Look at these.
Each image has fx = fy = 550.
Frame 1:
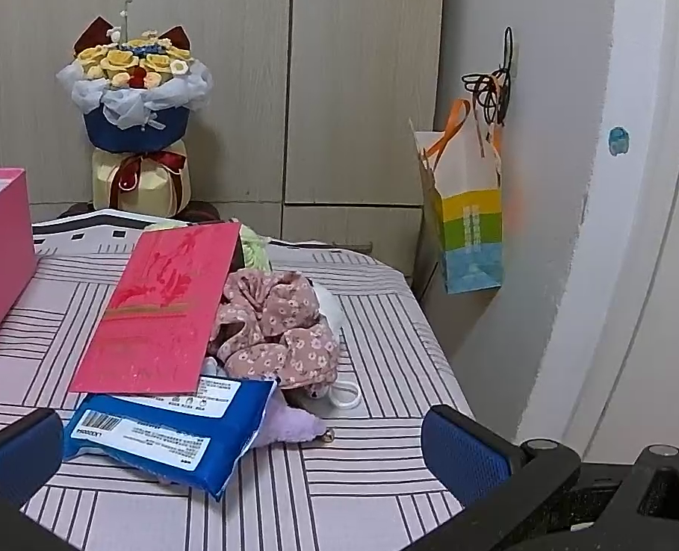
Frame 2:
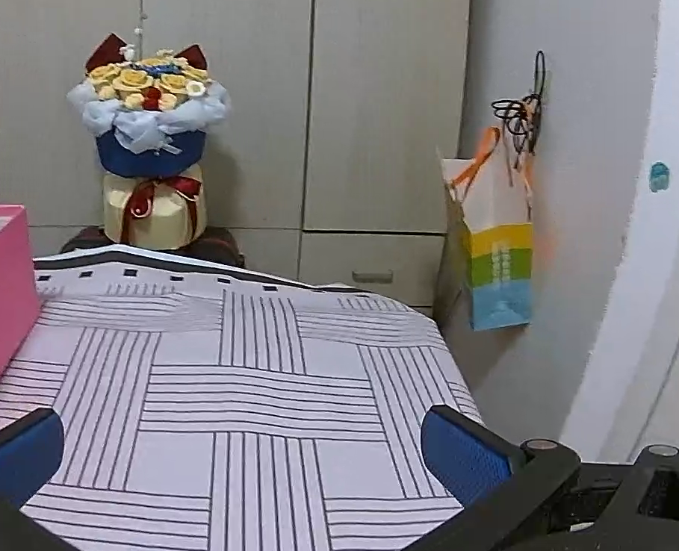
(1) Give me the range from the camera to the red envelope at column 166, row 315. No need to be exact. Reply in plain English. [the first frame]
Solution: Seen from the camera, the red envelope at column 166, row 315 lies at a depth of 37 cm.
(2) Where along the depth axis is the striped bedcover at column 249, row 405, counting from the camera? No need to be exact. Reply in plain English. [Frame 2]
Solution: The striped bedcover at column 249, row 405 sits 41 cm from the camera.
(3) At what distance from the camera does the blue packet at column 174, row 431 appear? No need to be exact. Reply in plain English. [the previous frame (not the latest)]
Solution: In camera coordinates, the blue packet at column 174, row 431 has a depth of 30 cm.
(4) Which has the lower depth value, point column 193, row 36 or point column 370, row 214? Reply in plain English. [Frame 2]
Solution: Of point column 193, row 36 and point column 370, row 214, the lower depth value goes to point column 193, row 36.
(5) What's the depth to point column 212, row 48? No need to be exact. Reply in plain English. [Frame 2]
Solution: From where the picture was taken, point column 212, row 48 is about 106 cm away.
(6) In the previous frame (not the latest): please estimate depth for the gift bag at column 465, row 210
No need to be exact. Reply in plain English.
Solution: The depth of the gift bag at column 465, row 210 is 88 cm.
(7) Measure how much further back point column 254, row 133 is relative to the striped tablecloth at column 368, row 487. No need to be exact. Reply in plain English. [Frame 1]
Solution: The extra depth of point column 254, row 133 over the striped tablecloth at column 368, row 487 is 88 cm.
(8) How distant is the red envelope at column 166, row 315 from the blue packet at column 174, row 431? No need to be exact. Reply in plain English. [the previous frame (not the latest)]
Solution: In the real scene, the blue packet at column 174, row 431 and the red envelope at column 166, row 315 are separated by 10 cm, point to point.
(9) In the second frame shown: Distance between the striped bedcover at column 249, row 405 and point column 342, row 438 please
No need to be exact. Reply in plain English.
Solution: The distance from the striped bedcover at column 249, row 405 to point column 342, row 438 is 8 cm.
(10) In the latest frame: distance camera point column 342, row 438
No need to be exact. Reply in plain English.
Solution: The range from the camera to point column 342, row 438 is 40 cm.
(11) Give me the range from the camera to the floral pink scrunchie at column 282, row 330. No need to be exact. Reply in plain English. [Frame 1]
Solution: The floral pink scrunchie at column 282, row 330 is at a depth of 37 cm.
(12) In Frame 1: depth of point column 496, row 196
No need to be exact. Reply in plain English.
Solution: The range from the camera to point column 496, row 196 is 87 cm.
